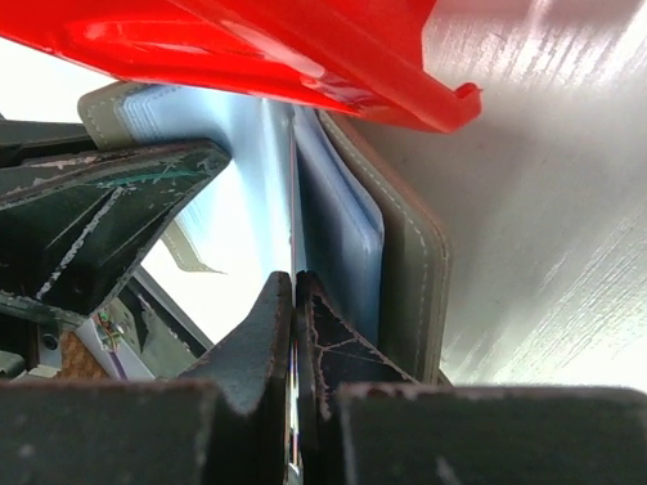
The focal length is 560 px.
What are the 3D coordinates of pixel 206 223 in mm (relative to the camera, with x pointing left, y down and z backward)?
(47, -8, -219)

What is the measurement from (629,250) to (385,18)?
0.072 metres

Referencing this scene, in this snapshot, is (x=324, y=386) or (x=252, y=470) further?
(x=324, y=386)

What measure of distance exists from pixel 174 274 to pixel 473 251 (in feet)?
0.703

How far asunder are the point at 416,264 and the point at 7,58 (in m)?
0.333

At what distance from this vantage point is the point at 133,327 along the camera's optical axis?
43.0 cm

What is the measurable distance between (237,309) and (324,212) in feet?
0.484

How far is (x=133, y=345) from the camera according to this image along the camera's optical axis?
1.496ft

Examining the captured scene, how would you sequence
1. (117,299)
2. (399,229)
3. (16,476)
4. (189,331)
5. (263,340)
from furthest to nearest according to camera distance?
(117,299) → (189,331) → (399,229) → (263,340) → (16,476)

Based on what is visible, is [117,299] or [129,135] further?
[117,299]

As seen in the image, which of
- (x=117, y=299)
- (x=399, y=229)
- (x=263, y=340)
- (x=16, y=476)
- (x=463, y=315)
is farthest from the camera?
(x=117, y=299)

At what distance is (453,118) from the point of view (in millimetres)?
82

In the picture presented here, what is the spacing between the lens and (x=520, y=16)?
102 mm

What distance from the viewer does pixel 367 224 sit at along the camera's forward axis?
0.124 m

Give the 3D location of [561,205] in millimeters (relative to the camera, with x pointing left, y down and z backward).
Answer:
(-50, -8, -118)

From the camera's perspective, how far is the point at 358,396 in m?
0.034

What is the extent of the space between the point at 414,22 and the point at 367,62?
21mm

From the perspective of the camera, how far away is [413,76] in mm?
71

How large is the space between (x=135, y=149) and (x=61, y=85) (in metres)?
0.149

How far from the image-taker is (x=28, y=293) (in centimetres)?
18.2

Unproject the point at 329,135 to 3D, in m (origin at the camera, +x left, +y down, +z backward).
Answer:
(-0.001, -0.027, -0.142)

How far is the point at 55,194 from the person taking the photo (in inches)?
6.75

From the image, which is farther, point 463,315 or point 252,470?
point 463,315
